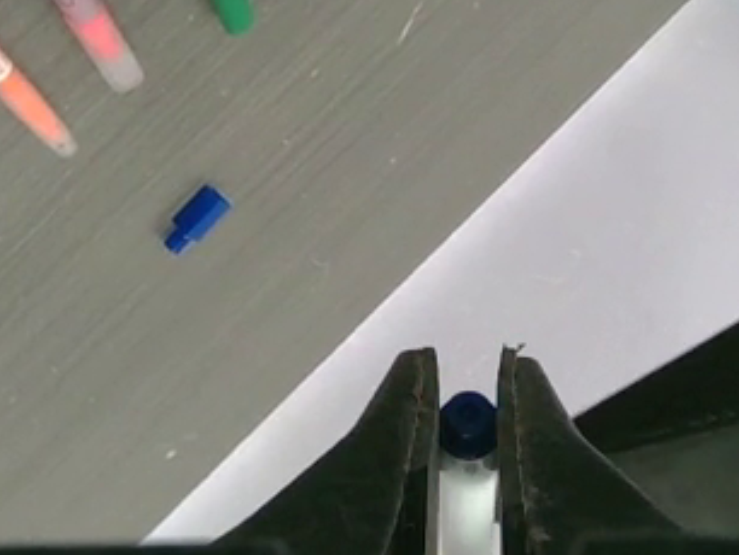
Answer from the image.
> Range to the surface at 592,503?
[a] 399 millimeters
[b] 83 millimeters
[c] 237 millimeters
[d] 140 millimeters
b
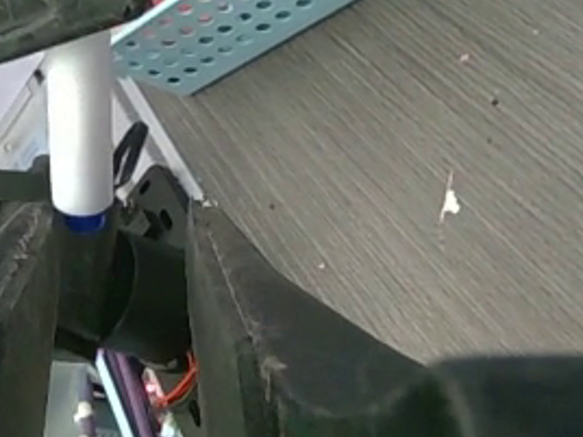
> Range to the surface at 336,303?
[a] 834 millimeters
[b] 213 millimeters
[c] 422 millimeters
c
